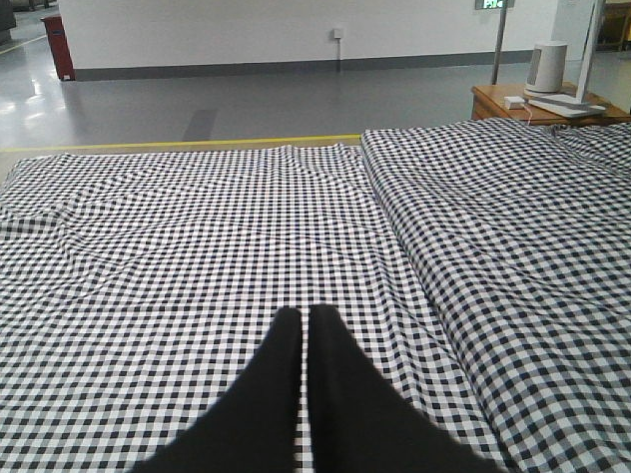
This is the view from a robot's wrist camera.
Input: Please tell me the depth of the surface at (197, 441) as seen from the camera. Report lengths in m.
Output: 0.066 m
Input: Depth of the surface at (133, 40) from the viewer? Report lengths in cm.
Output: 441.8 cm
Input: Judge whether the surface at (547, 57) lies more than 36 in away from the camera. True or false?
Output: true
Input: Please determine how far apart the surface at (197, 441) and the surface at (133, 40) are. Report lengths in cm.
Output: 498.9 cm
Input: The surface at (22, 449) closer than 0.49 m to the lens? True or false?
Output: false
